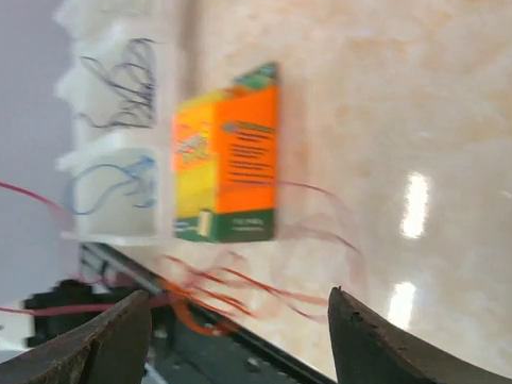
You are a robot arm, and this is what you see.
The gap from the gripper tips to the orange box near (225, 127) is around 220 millimetres.
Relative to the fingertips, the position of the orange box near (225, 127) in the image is higher.
